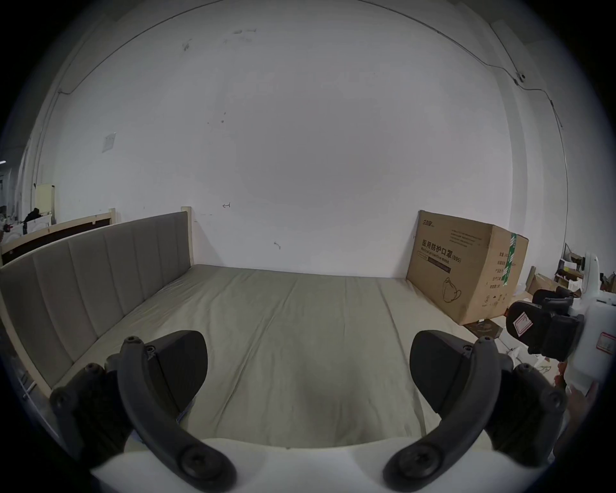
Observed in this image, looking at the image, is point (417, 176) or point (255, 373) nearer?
point (255, 373)

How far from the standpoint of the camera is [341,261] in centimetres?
114.9

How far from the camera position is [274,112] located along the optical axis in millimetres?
895

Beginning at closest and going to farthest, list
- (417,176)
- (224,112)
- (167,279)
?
(167,279) → (224,112) → (417,176)

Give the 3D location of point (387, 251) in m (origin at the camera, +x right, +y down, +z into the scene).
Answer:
(0.534, 0.026, 1.152)

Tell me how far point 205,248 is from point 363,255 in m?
1.037

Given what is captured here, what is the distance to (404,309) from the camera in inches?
30.71

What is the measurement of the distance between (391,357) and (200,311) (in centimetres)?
72.3

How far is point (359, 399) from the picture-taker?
34.1cm

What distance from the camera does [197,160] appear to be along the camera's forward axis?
0.937 meters

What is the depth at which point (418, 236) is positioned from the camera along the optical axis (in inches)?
43.57

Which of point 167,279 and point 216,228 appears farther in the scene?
point 216,228

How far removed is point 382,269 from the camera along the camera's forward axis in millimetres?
1180

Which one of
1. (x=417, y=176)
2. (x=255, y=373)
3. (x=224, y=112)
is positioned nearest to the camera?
(x=255, y=373)

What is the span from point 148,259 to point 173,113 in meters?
1.050

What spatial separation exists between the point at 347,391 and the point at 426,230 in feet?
3.430

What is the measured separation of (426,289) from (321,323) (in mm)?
739

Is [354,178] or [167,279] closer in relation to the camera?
[167,279]

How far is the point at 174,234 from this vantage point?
842 millimetres

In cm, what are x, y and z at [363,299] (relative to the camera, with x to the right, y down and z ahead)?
(28.0, 26.2, 87.1)

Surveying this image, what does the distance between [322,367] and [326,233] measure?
78.0 centimetres

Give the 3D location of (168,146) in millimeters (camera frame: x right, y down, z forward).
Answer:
(-962, -693, 887)

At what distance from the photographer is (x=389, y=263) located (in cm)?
117.5
